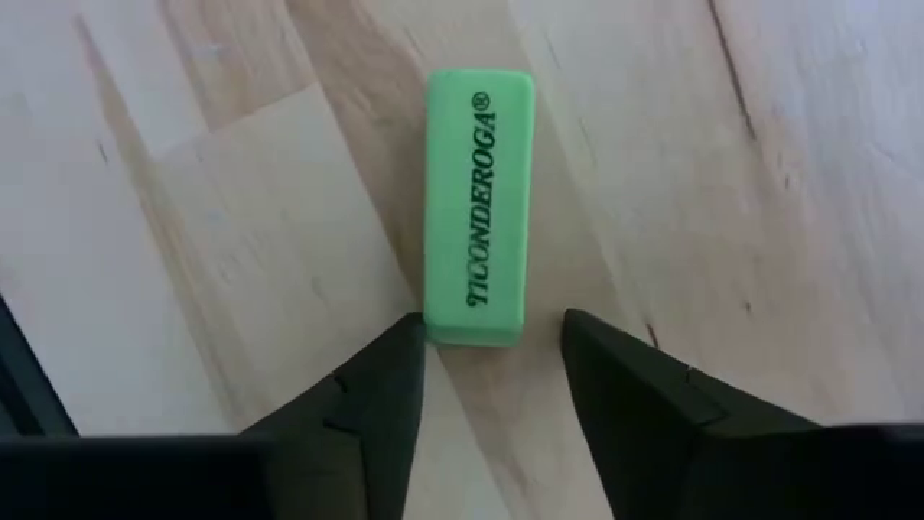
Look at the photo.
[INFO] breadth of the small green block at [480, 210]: 0.019m.
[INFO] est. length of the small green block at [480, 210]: 0.054m.
